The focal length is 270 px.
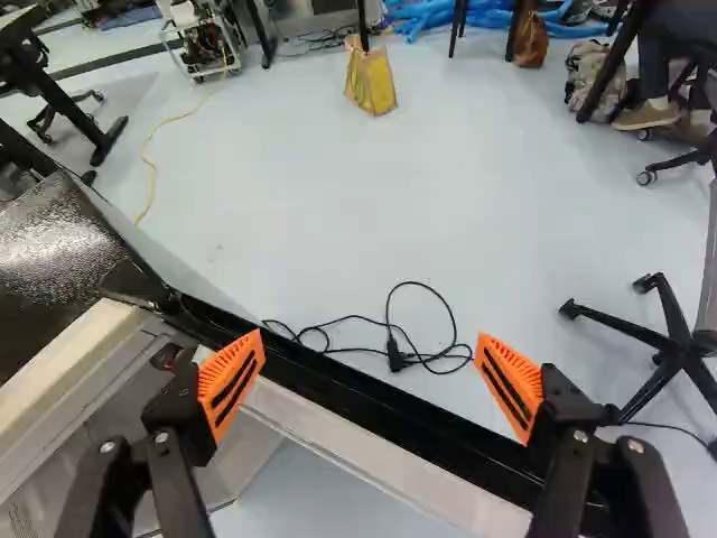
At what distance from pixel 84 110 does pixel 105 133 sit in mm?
806

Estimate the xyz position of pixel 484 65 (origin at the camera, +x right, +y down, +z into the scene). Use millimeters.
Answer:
(878, -1632, 2005)

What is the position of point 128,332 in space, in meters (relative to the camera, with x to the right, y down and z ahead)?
(-0.269, 0.058, 0.295)

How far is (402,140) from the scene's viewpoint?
1650mm

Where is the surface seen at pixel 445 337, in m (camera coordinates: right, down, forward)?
(0.300, 0.227, 1.052)

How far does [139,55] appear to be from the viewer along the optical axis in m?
2.851

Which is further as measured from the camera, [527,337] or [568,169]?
[568,169]

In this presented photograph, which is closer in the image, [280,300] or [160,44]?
[280,300]

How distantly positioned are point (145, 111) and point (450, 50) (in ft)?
8.388

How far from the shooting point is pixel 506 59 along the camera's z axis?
2007mm

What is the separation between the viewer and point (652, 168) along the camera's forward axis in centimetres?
127.8

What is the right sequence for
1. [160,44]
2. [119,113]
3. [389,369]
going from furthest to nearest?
[160,44], [119,113], [389,369]

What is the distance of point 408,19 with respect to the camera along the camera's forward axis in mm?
2389

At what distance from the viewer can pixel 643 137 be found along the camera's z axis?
144.8 cm

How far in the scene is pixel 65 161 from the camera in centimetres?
195.5

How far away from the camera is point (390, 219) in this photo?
4.467 feet

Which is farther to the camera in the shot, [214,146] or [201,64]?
[201,64]

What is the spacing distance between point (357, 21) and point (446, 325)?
2.982 metres

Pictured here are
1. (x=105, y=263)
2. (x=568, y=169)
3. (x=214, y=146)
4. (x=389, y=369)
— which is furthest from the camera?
(x=214, y=146)

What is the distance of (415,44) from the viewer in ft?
7.507

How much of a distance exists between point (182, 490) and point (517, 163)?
1.785 meters

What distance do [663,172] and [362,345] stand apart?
1.785 metres

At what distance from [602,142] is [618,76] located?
0.330 metres
